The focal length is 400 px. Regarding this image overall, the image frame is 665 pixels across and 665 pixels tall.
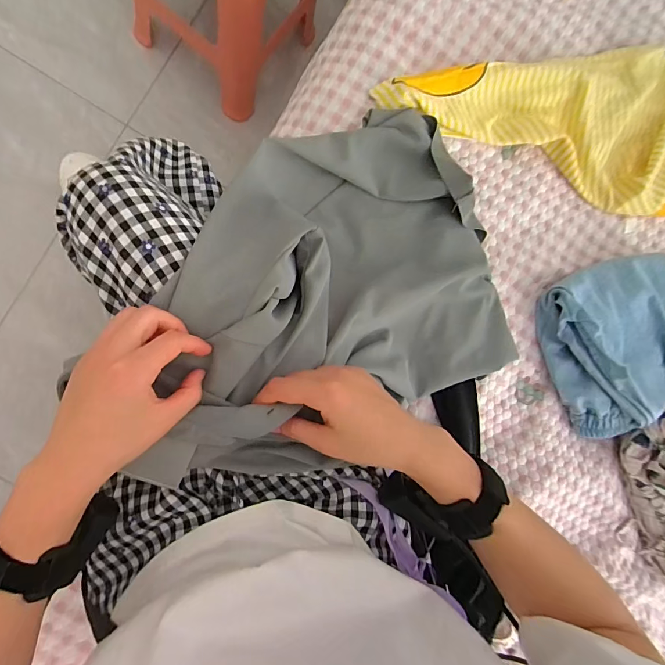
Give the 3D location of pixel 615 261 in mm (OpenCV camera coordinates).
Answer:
(388, -97, 606)

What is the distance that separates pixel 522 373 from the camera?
603 mm

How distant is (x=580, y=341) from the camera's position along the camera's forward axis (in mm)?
580

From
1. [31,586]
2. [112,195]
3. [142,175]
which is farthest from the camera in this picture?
[142,175]

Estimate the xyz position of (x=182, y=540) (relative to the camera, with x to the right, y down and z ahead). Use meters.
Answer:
(-0.134, 0.184, 0.332)

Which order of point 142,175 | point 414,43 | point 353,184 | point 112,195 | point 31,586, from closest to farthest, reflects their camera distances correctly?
point 31,586 → point 112,195 → point 142,175 → point 353,184 → point 414,43

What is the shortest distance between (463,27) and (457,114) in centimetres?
12.9

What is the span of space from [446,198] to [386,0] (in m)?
0.299

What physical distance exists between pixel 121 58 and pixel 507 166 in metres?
0.879

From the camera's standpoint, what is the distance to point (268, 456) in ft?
1.127

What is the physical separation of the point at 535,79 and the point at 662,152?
0.204 meters

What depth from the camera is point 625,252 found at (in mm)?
651

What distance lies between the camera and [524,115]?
1.912 feet

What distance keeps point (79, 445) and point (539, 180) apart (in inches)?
26.01

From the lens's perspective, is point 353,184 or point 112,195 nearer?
point 112,195

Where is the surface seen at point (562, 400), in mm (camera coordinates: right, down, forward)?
(325, 100, 613)

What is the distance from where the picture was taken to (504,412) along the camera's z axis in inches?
23.57

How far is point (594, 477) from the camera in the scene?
61.5 centimetres

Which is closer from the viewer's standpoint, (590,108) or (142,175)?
(142,175)

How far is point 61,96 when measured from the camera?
33.13 inches

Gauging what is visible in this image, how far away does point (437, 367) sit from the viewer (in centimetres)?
53.3

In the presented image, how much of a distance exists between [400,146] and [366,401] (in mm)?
354

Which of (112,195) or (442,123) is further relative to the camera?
(442,123)
